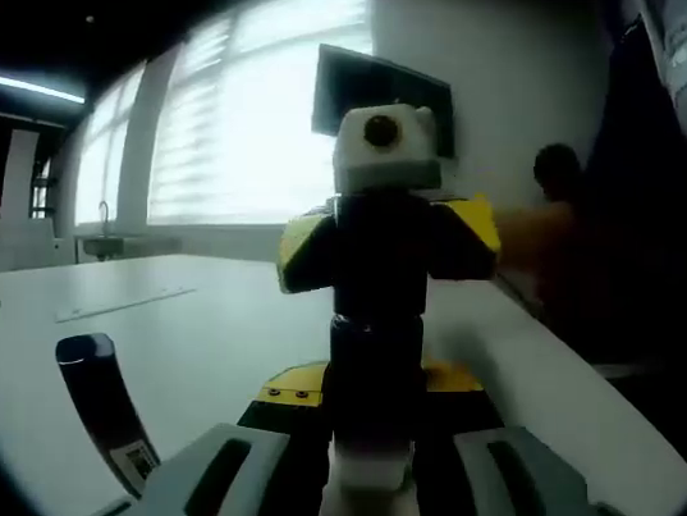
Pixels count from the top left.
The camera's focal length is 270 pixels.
### Find the depth of the spot at pixel 215,206.
1) 3.145m
2) 1.519m
2)

### Of the dark screen @ 384,87 and the spot at pixel 168,103, which is a longer way from the camera?
1) the spot at pixel 168,103
2) the dark screen @ 384,87
1)

### Determine the additional camera distance of the spot at pixel 195,333 over the cosmetic bottle @ 379,362.
1) 0.183m
2) 0.113m
1)

